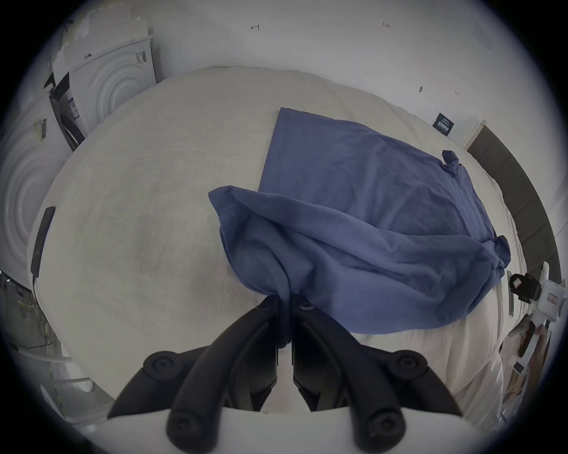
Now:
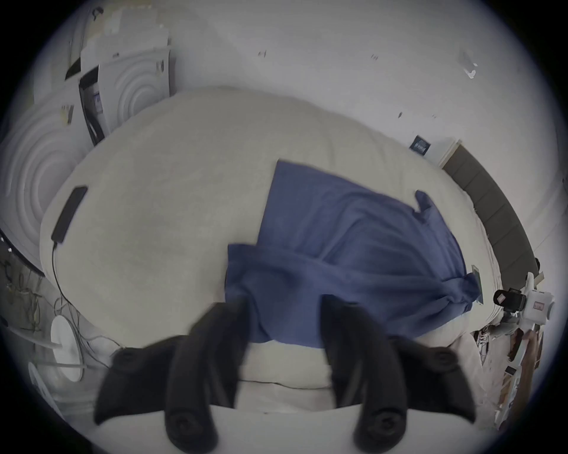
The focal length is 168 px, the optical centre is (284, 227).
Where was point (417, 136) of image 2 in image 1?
[440, 114]
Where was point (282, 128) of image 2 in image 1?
[285, 99]
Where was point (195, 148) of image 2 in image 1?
[159, 138]
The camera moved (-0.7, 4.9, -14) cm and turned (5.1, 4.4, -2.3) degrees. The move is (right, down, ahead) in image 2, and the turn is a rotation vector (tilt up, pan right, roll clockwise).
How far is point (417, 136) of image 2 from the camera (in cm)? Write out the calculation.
Match in image 1: (440, 114)
Lens distortion: too large to triangulate
Depth by eye: about 89.3 cm
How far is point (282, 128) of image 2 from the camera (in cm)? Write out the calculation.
Match in image 1: (285, 99)
Lens distortion: too large to triangulate
Depth by eye: about 48.0 cm
